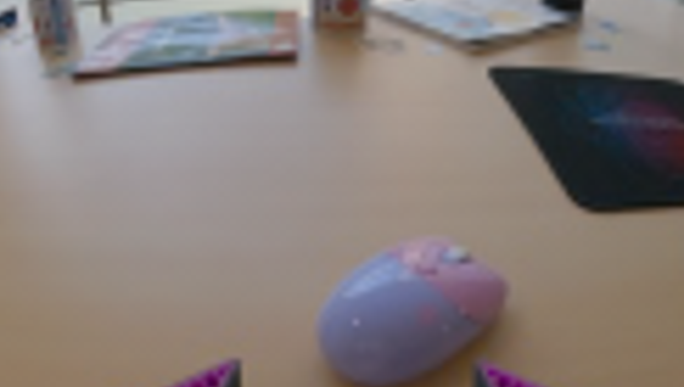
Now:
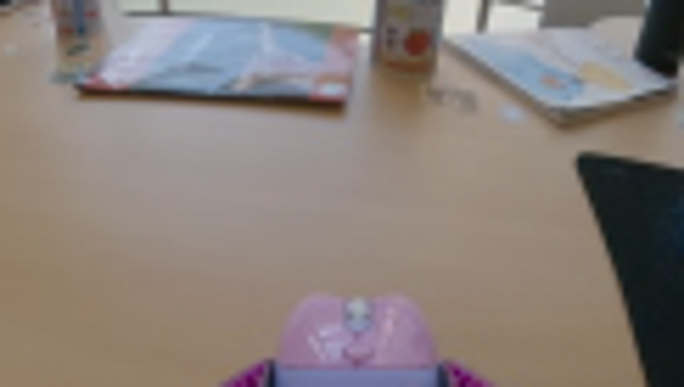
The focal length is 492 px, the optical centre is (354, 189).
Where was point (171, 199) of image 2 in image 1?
[171, 130]
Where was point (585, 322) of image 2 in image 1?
[509, 164]
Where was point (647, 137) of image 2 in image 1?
[553, 54]
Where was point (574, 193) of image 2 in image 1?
[491, 95]
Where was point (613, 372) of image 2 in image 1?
[539, 192]
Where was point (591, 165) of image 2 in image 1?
[503, 74]
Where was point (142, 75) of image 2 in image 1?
[125, 60]
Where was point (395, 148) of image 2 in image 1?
[341, 79]
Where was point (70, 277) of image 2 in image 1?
[100, 189]
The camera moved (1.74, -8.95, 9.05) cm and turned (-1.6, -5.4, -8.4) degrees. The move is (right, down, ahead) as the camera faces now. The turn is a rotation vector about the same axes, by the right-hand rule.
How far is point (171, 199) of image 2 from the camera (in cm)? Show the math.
Same point in image 1: (171, 130)
Lens distortion: too large to triangulate
Depth ≈ 32.7 cm
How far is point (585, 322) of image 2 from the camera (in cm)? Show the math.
Same point in image 1: (509, 164)
Lens distortion: too large to triangulate
Depth ≈ 26.5 cm
